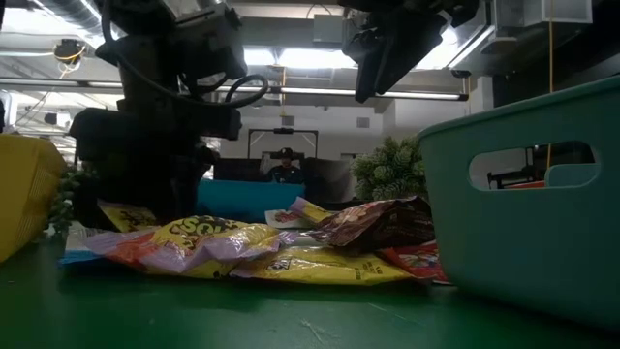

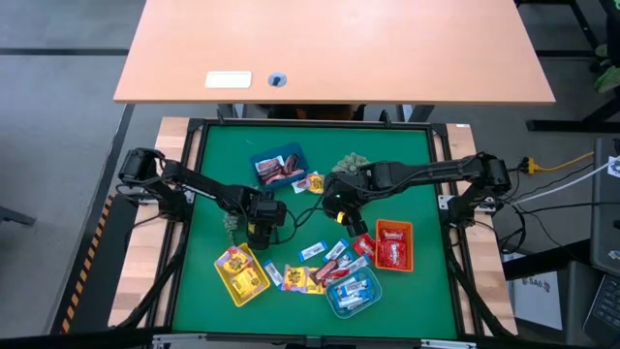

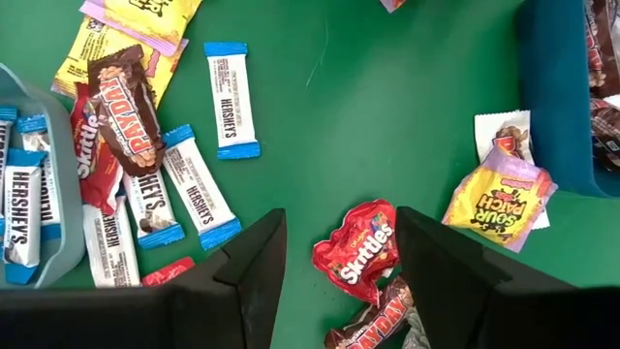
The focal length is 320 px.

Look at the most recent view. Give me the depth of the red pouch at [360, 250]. 24.3 centimeters
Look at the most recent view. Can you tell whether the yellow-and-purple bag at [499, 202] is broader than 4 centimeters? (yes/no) yes
